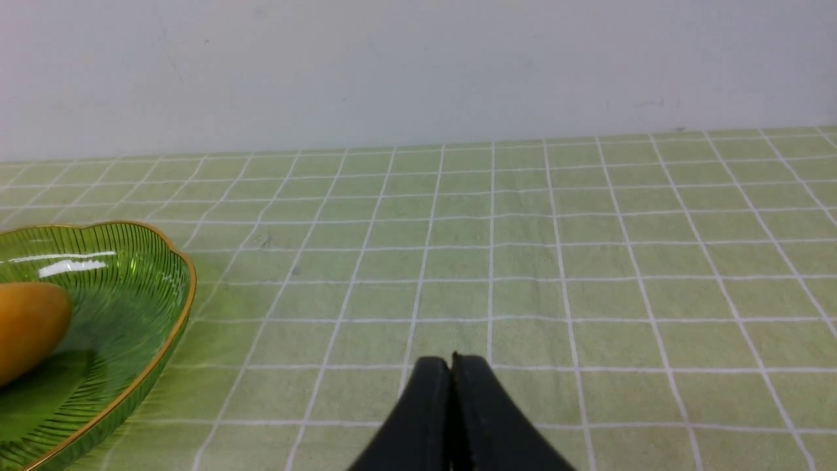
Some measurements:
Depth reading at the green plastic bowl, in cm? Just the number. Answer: 41.5
